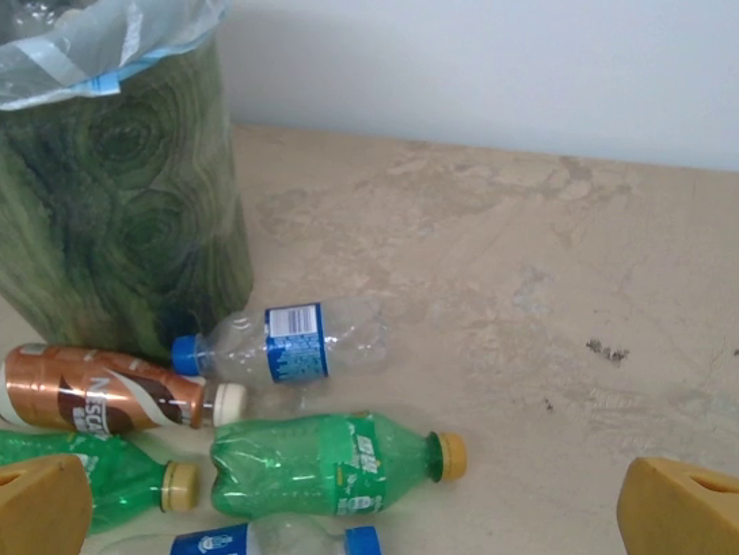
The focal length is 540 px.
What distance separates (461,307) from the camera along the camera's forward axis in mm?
462

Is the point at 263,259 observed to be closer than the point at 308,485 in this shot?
No

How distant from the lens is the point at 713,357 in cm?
42.4

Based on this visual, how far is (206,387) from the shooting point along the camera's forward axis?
37.0 centimetres

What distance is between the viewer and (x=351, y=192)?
574 mm

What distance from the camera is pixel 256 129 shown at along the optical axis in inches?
26.06

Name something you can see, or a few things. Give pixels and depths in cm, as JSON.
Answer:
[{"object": "brown bottle", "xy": [102, 390], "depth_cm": 34.7}]

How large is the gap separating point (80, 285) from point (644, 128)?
22.18 inches

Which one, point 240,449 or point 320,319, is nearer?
point 240,449

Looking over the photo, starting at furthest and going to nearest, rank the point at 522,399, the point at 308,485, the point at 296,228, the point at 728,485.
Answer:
the point at 296,228, the point at 522,399, the point at 308,485, the point at 728,485

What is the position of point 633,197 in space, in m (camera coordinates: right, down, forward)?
(0.272, -0.082, 0.560)

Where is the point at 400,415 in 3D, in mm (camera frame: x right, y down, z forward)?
(23, 102, 392)

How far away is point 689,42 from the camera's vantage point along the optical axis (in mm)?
514

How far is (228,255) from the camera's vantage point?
0.41 m

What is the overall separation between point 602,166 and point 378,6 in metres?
0.29

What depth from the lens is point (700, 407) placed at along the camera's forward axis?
394mm

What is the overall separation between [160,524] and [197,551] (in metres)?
0.08

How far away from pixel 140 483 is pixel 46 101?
0.23m
